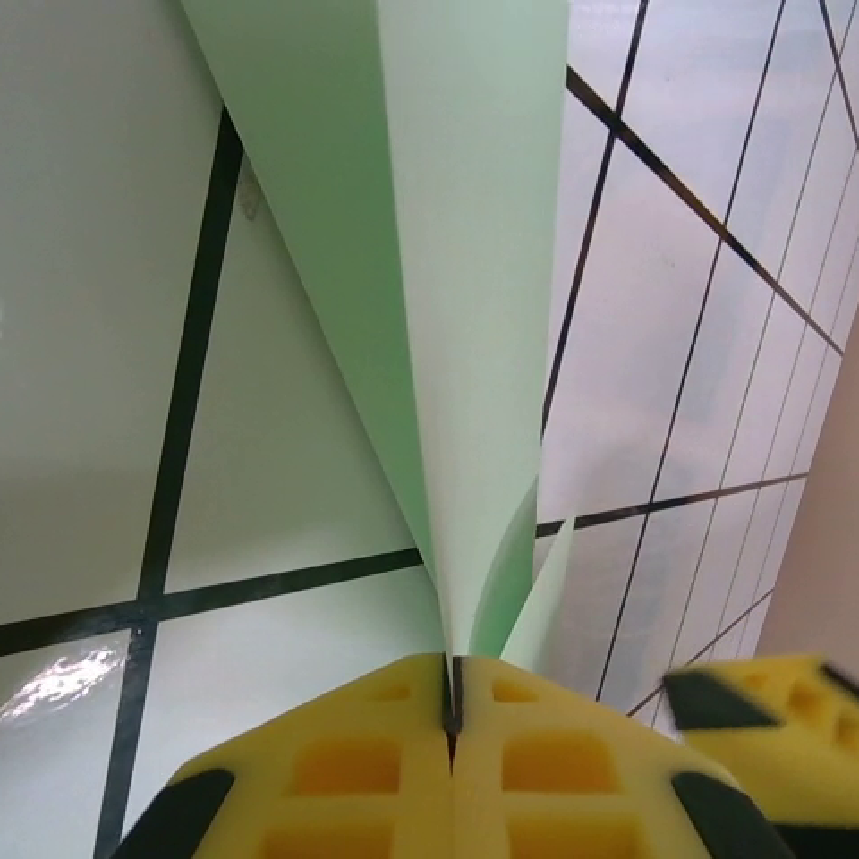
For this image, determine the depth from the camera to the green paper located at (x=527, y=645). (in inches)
7.7 inches.
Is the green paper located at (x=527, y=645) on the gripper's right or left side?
Right.
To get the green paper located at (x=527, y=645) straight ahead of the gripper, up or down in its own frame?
Down.
